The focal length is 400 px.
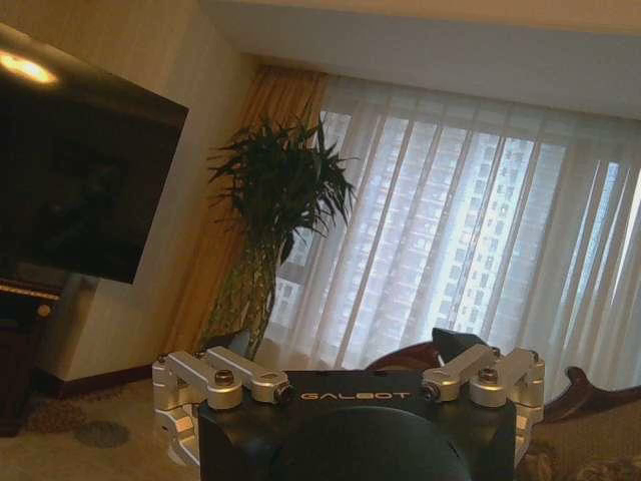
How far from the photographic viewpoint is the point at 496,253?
2338 mm

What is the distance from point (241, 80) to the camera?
8.772 ft

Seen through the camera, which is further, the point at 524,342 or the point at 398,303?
the point at 398,303

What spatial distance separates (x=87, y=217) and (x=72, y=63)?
2.165ft

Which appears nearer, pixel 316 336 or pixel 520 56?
pixel 520 56

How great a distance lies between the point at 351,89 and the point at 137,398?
2415 mm

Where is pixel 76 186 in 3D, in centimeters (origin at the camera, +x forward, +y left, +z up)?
(174.7, 109.1, 26.7)

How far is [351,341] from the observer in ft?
8.23

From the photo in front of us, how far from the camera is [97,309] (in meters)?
2.13

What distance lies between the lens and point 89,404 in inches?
83.15

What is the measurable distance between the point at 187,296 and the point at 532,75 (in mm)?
2389

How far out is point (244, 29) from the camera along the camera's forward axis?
227.6cm

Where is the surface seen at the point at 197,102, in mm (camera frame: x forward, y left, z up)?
(2360, 742, 865)

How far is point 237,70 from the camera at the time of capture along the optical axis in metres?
2.60

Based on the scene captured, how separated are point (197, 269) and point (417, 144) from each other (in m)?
1.68

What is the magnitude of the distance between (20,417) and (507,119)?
9.772 feet

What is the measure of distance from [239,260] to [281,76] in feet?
4.80

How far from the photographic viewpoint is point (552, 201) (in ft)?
7.52

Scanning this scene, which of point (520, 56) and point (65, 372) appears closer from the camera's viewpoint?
point (520, 56)

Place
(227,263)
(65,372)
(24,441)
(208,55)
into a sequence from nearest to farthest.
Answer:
(24,441) → (65,372) → (208,55) → (227,263)

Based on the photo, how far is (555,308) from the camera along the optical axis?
87.27 inches

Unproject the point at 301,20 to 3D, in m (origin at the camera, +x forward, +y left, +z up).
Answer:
(2.014, 0.100, 1.163)

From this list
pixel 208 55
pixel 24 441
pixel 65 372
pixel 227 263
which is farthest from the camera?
pixel 227 263
